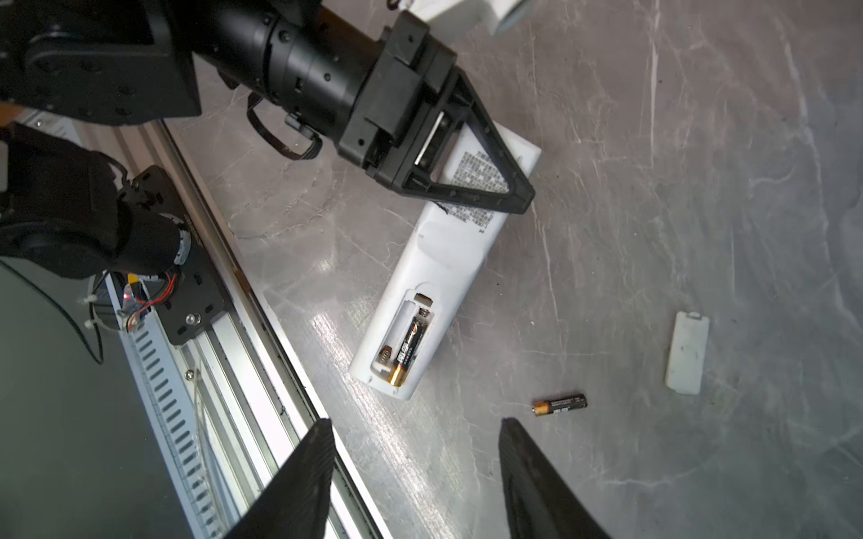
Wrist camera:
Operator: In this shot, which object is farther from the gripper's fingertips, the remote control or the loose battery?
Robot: the loose battery
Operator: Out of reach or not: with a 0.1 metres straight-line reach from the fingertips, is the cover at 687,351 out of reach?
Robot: yep
